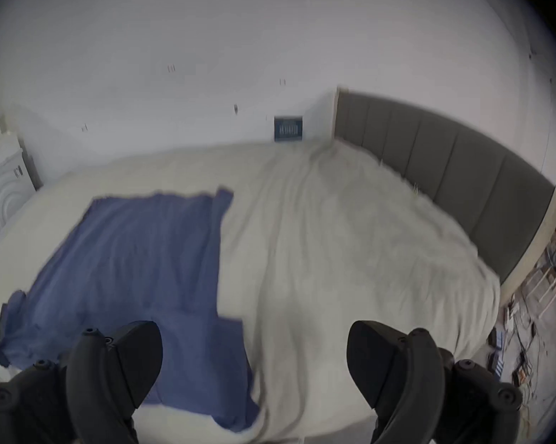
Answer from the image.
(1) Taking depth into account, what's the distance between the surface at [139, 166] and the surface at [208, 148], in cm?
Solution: 35
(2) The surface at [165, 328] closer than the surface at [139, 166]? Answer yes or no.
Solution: Yes.
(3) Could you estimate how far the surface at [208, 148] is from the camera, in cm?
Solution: 94
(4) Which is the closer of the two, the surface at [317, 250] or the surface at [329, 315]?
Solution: surface at [329, 315]
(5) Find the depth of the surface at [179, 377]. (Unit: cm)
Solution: 20
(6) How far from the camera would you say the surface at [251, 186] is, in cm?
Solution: 59
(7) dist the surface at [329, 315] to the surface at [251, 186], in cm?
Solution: 42
